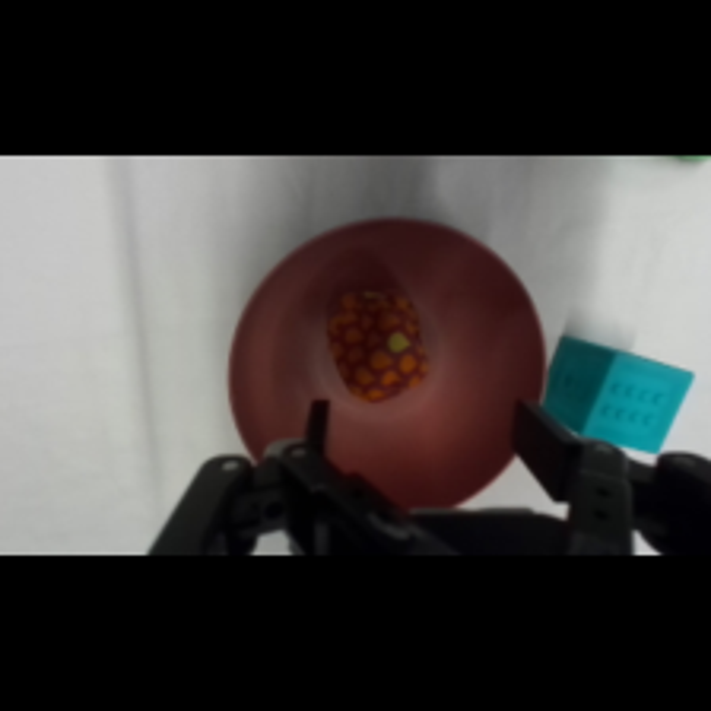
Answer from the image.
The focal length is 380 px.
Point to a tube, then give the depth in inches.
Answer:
Tube not found.
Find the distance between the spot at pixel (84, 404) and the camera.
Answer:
~10.3 in.
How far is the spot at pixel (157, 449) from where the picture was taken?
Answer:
~10.7 in.
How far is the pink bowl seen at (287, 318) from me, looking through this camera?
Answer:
~9.4 in.
